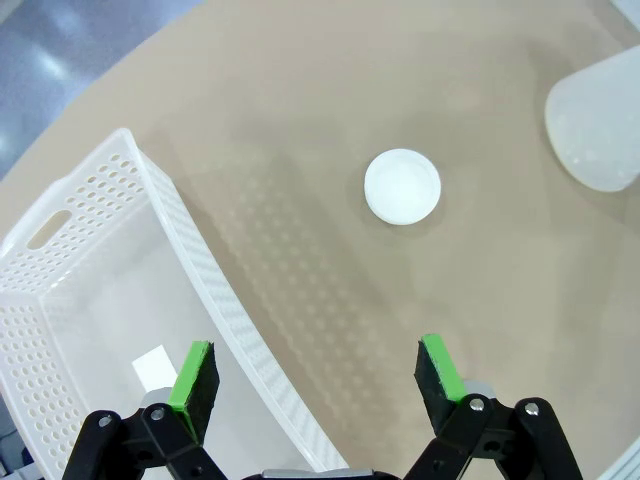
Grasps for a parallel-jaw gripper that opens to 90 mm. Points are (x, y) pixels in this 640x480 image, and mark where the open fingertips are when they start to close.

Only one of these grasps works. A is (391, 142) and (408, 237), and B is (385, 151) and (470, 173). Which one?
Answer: A

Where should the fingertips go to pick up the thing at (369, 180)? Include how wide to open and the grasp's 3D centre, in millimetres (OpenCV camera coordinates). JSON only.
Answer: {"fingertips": [[353, 168], [449, 209]], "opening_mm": 75, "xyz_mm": [60, -42, 253]}

